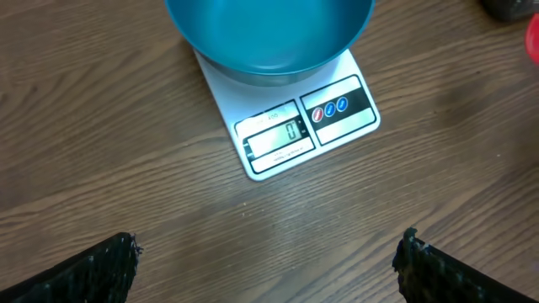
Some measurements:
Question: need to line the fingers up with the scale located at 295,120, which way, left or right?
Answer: right

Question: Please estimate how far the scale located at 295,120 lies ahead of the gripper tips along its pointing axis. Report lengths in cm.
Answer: 19.3

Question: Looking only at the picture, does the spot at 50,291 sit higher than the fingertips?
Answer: no

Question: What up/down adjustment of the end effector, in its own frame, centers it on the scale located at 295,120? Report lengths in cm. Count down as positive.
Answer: 2.1

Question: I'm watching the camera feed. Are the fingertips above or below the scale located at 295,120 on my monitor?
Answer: below

